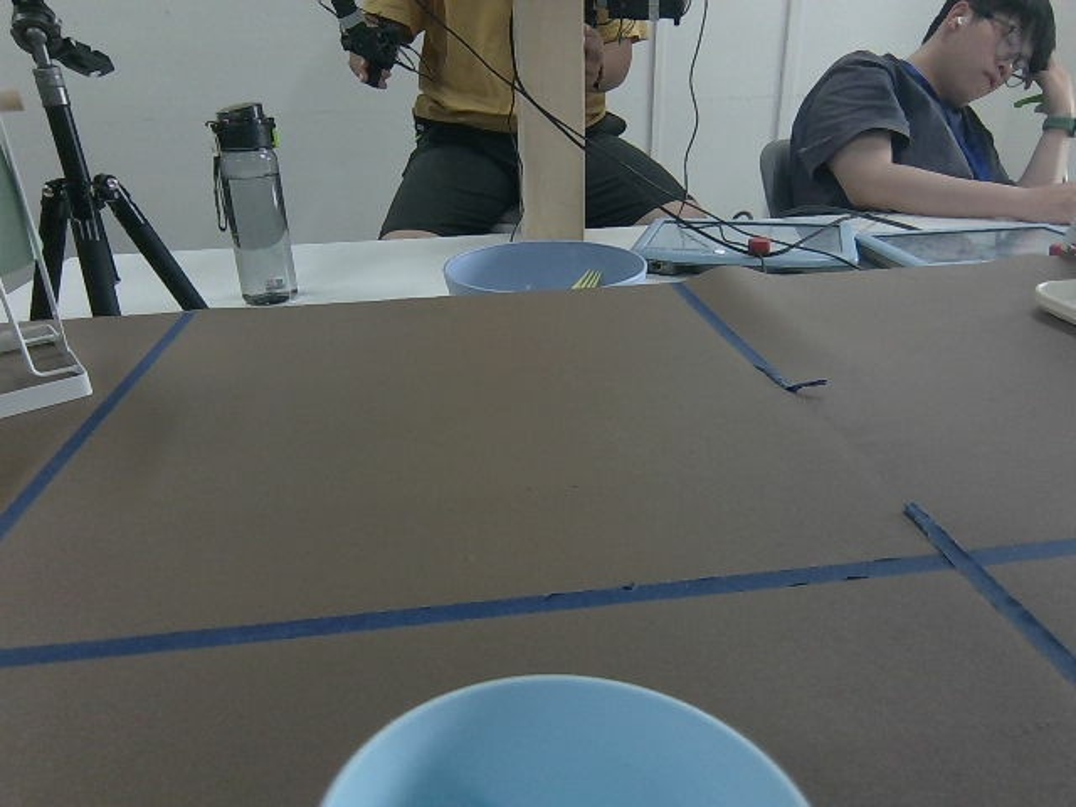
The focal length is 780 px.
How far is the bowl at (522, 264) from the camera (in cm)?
76.8
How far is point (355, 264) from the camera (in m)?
1.146
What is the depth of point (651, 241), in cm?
111.5
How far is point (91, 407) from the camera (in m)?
0.467
